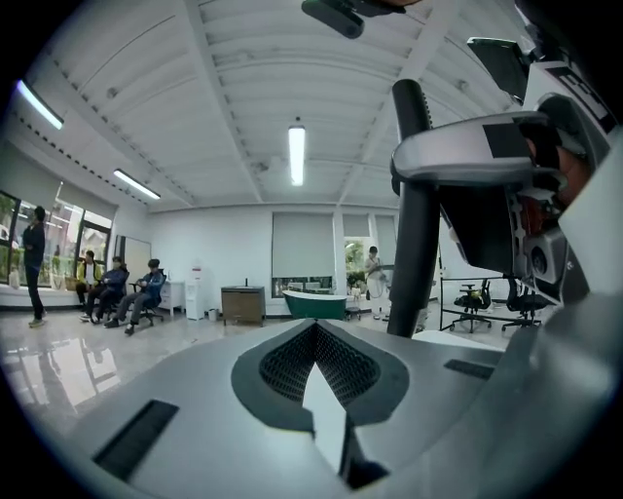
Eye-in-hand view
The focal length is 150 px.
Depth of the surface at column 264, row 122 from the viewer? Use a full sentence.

The surface at column 264, row 122 appears at a camera distance of 1.464m.

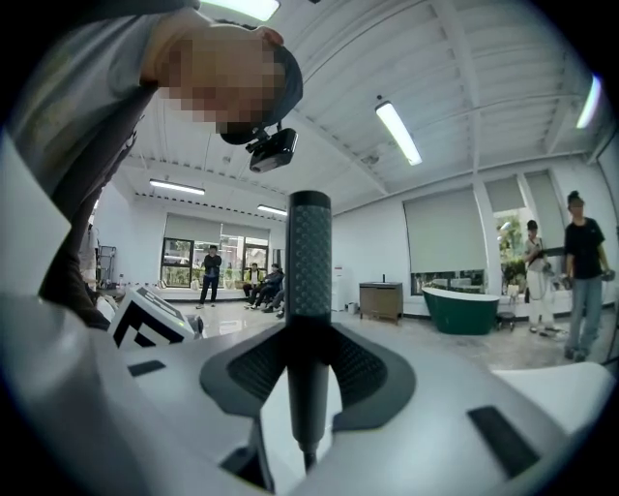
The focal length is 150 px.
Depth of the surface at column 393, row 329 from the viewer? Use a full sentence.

The surface at column 393, row 329 appears at a camera distance of 2.049m.

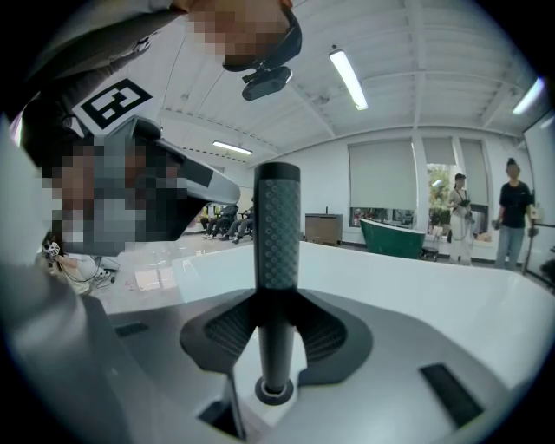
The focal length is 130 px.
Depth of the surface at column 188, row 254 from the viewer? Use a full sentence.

The surface at column 188, row 254 appears at a camera distance of 2.133m.

